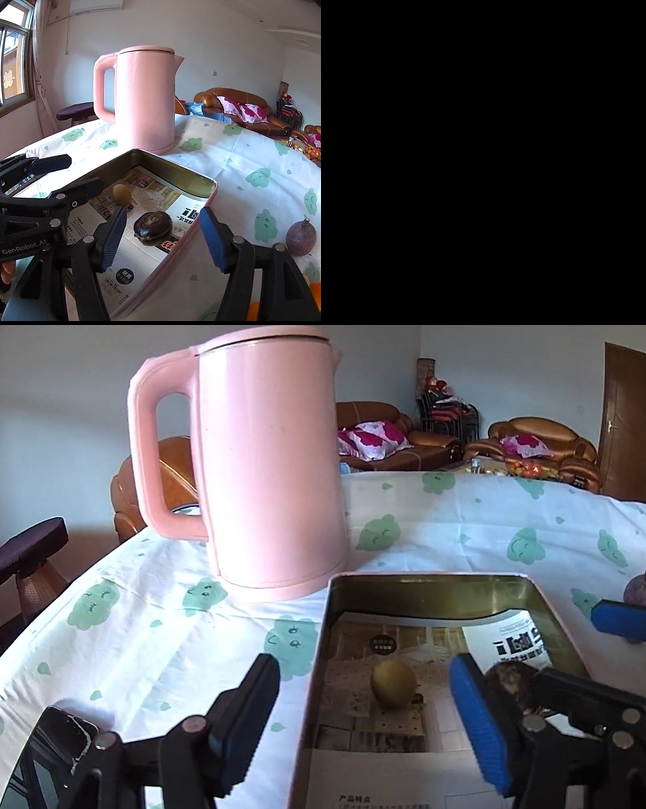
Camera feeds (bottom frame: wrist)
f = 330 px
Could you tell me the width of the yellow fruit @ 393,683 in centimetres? Around 2.6 cm.
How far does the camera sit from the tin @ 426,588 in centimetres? Around 23.4 cm.
